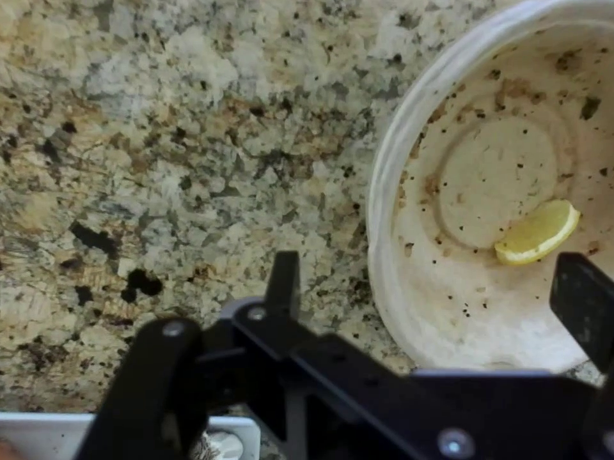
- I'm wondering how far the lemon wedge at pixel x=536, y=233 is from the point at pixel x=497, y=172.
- Around 0.046 metres
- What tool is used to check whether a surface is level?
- A spirit level
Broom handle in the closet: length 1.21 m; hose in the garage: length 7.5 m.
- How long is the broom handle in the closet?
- The broom handle is 1.21 m long.
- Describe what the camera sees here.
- A speckled stone counter fills much of the view, with a pale round container on the right that has a yellow wedge and scattered dark bits inside. Black gripper parts reach in along the bottom and right edges. Part of a light-coloured tray shows in the bottom left corner.
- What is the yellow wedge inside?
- The yellow wedge is inside the pale round container.
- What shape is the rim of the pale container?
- The rim is curved, like part of a circle.
